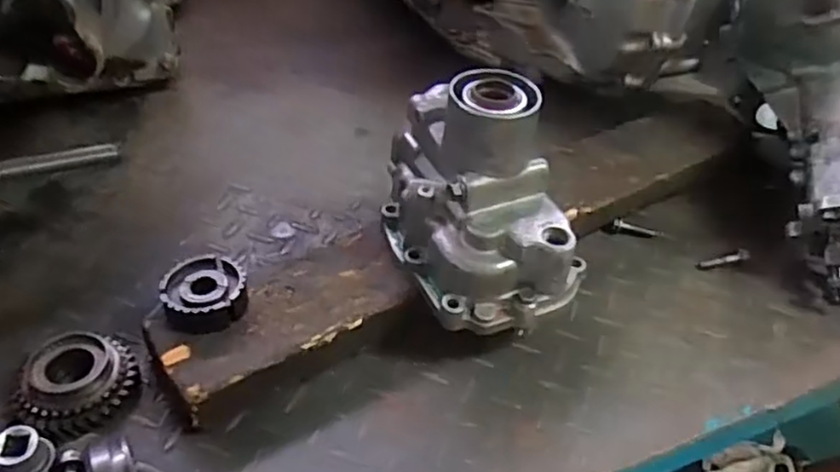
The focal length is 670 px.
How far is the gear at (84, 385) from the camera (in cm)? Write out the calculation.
Edge pixels: (17, 382), (140, 382)
Actual size ≈ 8.6 cm
Size in pixels = 140 - 17 = 123 px
Depth = focal length · actual size / size in pixels = 670 · 8.6 / 123 = 46.8 cm
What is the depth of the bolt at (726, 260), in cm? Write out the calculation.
Edge pixels: (697, 269), (749, 251)
Actual size ≈ 5.2 cm
Size in pixels = √((749 - 697)² + (269 - 251)²) = 55 px
Depth = focal length · actual size / size in pixels = 670 · 5.2 / 55 = 63.3 cm
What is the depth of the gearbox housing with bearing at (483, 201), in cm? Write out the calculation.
Edge pixels: (483, 69), (483, 335)
Actual size ≈ 20.0 cm
Size in pixels = 335 - 69 = 266 px
Depth = focal length · actual size / size in pixels = 670 · 20.0 / 266 = 50.4 cm
